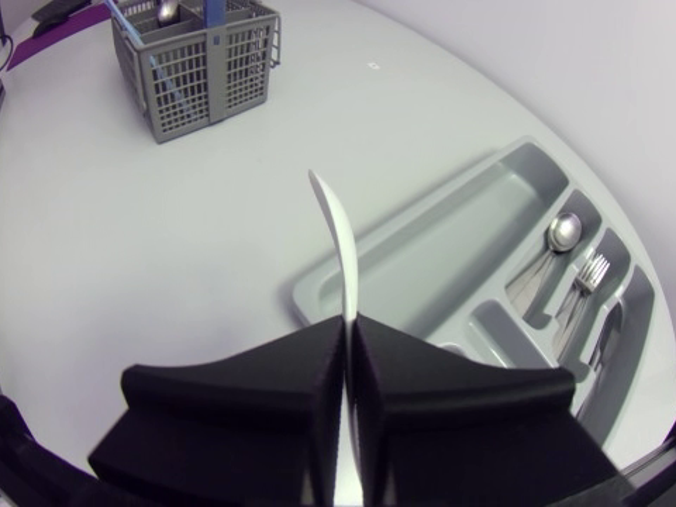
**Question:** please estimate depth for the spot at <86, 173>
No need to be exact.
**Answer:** Around 10 in.

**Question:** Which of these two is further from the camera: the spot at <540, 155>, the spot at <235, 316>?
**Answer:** The spot at <540, 155>.

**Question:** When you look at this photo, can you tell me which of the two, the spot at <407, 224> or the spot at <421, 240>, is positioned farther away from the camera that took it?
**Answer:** The spot at <421, 240>.

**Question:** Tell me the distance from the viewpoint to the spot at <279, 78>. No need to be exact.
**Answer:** Around 15 in.

